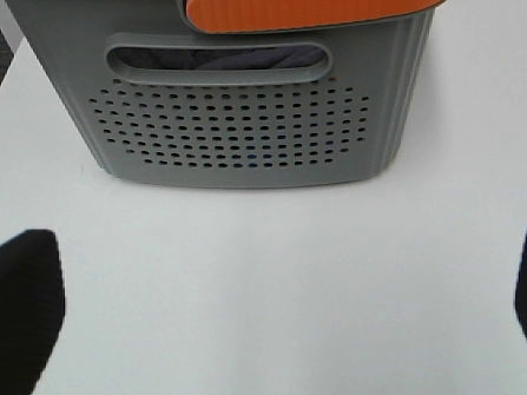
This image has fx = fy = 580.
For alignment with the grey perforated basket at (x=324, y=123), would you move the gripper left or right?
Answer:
Right for the grey perforated basket at (x=324, y=123).
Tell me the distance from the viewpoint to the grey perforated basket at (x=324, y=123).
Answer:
Around 35.8cm.
